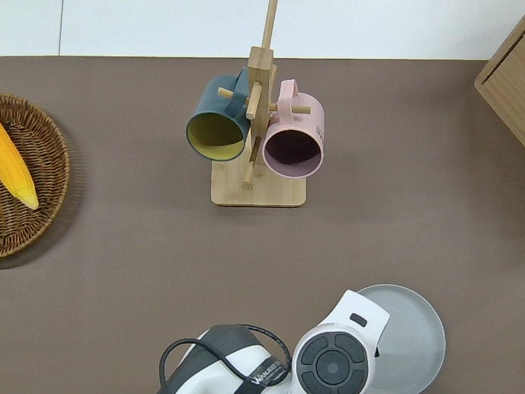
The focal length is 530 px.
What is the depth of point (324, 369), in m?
0.506
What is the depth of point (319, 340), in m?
0.515
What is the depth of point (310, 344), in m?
0.515
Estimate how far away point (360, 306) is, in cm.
66.4
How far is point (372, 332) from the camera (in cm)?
65.1
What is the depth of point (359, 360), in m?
0.511
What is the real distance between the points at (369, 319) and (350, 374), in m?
0.163
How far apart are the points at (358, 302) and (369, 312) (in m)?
0.019
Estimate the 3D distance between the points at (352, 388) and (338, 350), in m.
0.038
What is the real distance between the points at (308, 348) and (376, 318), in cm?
17.3
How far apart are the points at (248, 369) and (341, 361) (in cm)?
10.3
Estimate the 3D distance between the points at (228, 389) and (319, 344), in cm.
10.9
